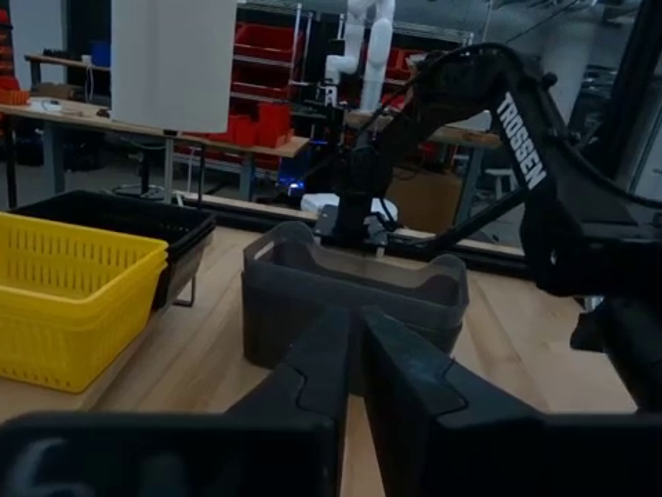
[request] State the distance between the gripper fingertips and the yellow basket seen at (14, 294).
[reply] 23.0 centimetres
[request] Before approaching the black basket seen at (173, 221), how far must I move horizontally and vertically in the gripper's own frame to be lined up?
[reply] 16.2 centimetres left; 7.2 centimetres down
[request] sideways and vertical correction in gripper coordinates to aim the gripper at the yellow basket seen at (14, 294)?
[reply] 18.3 centimetres left; 5.2 centimetres down
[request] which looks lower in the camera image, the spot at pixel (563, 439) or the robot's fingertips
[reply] the spot at pixel (563, 439)
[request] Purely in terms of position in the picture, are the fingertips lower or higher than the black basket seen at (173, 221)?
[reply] lower
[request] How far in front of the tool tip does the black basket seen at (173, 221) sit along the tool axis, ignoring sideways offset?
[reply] 34.6 centimetres
